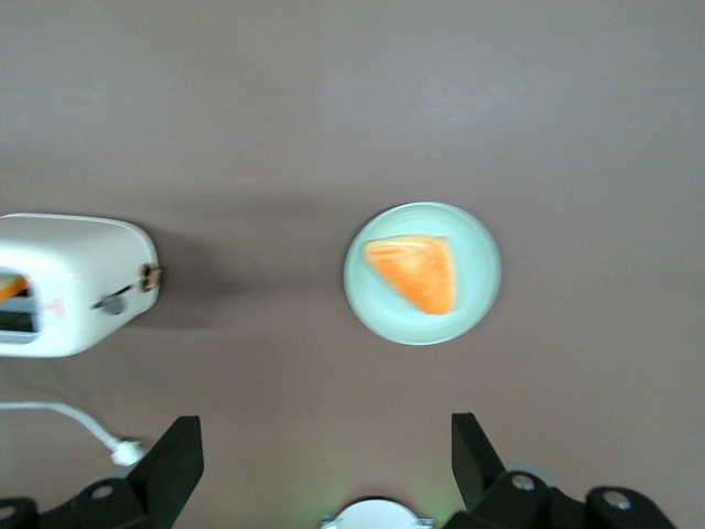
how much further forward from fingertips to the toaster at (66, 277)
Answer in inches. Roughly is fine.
11

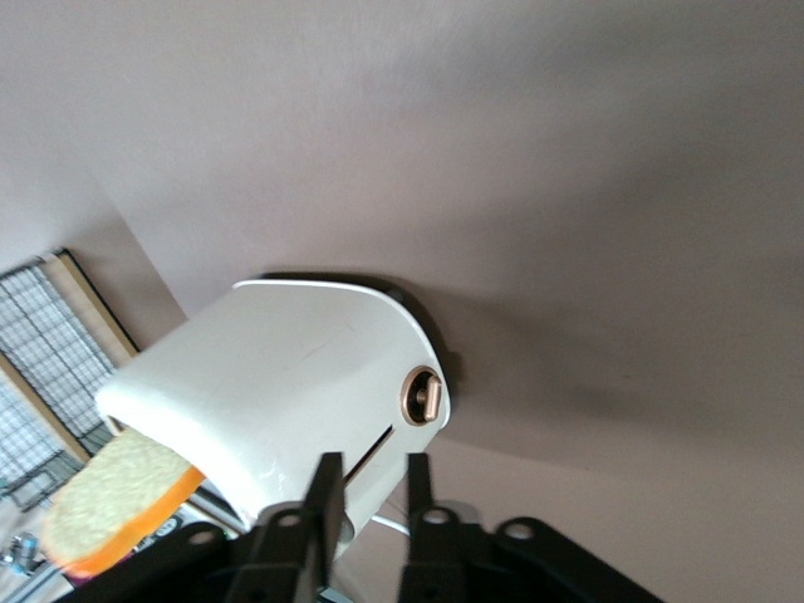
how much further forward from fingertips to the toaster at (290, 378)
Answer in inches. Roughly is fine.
5

